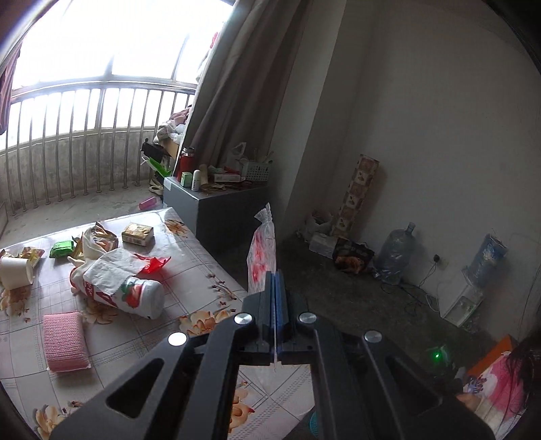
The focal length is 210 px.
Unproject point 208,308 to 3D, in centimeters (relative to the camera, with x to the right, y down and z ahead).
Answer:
(-10.5, 14.3, 32.4)

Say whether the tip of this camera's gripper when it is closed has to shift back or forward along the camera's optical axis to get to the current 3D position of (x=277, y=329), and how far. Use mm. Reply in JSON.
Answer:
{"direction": "back", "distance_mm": 54}

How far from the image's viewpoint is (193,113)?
92.7 centimetres

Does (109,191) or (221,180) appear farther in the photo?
(109,191)

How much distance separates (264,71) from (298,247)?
1.234 m

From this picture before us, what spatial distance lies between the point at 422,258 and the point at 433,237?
0.194 m

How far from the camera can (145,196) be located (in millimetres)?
1629

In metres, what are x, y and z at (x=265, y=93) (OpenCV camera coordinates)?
(-0.029, -0.875, 1.187)

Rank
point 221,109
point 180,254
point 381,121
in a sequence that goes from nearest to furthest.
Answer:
1. point 180,254
2. point 221,109
3. point 381,121

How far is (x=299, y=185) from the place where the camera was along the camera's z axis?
1366mm

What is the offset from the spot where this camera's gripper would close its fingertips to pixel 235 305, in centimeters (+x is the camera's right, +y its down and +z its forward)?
(-6.1, 10.8, 21.8)

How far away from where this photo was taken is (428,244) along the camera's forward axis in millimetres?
1259

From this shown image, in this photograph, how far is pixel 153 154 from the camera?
4.322ft

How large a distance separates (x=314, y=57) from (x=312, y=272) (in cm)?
140.4

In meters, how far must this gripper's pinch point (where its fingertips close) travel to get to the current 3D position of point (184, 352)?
0.079

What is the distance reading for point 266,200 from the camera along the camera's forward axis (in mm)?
1360

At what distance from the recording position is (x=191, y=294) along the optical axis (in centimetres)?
34.0

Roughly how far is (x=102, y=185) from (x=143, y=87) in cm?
102.4

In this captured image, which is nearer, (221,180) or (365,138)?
(221,180)

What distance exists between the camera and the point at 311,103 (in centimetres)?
110.2

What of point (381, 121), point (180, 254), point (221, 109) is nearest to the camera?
point (180, 254)

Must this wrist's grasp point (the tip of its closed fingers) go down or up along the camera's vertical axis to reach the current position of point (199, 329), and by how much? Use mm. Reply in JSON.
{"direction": "down", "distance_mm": 129}

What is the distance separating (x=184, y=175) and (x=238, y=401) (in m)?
0.974

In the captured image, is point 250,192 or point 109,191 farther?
point 109,191

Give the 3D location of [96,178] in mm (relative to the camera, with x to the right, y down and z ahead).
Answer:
(-1671, -445, 1437)

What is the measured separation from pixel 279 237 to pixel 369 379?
4.724 feet

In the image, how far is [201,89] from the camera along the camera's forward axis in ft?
2.851
